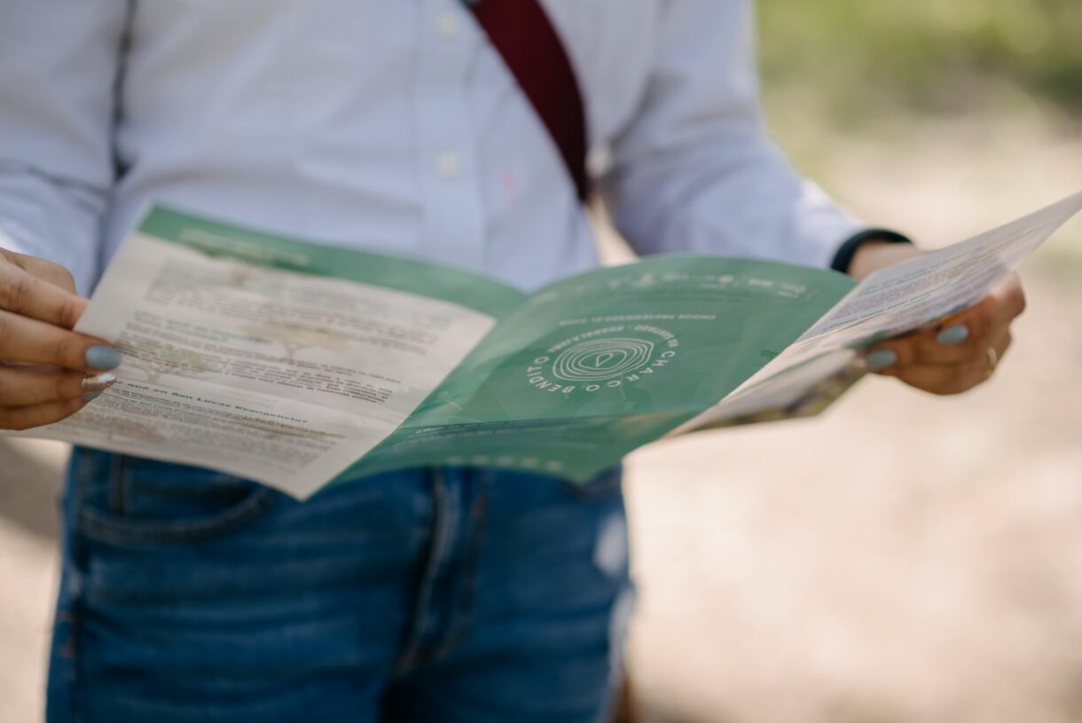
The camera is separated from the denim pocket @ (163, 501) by 32.4 inches.
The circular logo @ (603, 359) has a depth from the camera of 28.6 inches.
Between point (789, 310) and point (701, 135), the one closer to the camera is point (789, 310).
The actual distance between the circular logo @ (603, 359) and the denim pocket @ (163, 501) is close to 10.6 inches.
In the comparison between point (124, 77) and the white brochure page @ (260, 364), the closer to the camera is the white brochure page @ (260, 364).
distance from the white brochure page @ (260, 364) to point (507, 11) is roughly 11.2 inches
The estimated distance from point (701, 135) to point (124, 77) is 14.5 inches.
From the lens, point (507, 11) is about 33.9 inches away.
